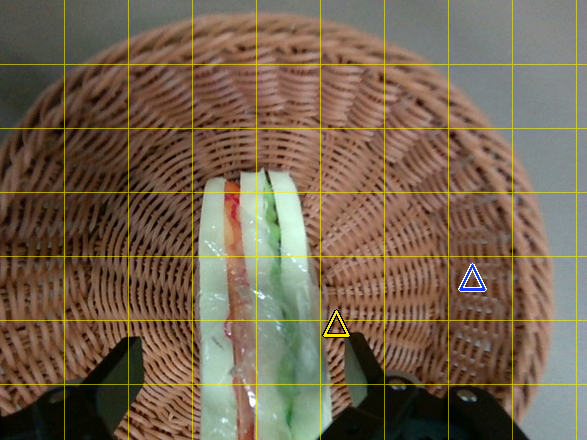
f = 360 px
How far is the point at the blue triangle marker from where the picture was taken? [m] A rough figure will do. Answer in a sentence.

The point at the blue triangle marker sits 0.20m from the camera.

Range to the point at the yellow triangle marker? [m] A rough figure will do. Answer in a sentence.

The distance between the lens and the point at the yellow triangle marker is 0.22m.

